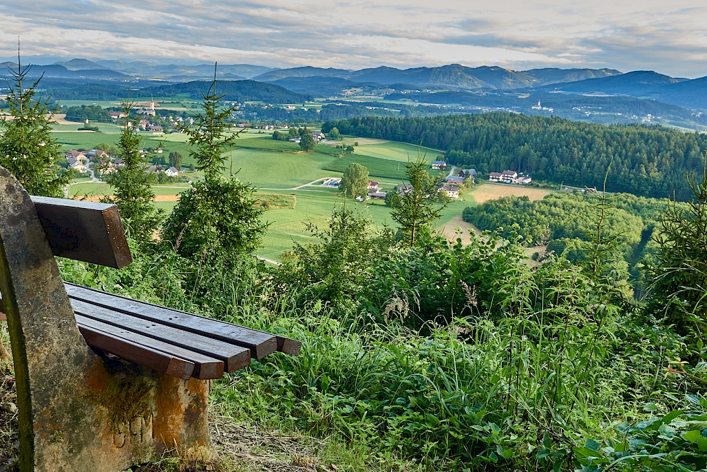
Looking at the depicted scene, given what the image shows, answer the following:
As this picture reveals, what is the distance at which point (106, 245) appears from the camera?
66.9 inches

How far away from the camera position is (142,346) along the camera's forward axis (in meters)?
2.01

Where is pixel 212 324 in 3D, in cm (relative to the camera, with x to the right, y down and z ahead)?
(-60, 37, 241)

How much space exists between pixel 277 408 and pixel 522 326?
166 centimetres

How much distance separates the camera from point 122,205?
12.6 m

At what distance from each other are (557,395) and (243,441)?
159 cm

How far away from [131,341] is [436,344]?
2045 mm

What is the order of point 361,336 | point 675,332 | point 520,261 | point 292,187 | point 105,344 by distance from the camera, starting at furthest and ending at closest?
point 292,187
point 675,332
point 520,261
point 361,336
point 105,344

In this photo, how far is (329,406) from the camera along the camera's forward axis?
3.23 metres

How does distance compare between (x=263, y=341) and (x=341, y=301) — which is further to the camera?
(x=341, y=301)

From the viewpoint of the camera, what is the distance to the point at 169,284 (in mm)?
5745

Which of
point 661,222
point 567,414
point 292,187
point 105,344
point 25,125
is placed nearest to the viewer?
point 105,344

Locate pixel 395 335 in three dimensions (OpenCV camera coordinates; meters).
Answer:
(0.30, 0.72, 4.14)

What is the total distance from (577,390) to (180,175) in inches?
424

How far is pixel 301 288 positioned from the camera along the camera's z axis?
33.3ft

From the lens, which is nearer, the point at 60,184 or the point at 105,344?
the point at 105,344

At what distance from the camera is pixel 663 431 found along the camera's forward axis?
2.19 metres

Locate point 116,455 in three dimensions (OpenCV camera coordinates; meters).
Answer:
(-0.91, 0.84, 2.20)

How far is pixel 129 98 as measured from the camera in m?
13.8

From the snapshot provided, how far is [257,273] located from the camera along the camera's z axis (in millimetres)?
9152

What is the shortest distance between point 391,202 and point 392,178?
35.2m

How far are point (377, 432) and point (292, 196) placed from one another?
1439 inches

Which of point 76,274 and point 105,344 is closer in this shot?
point 105,344
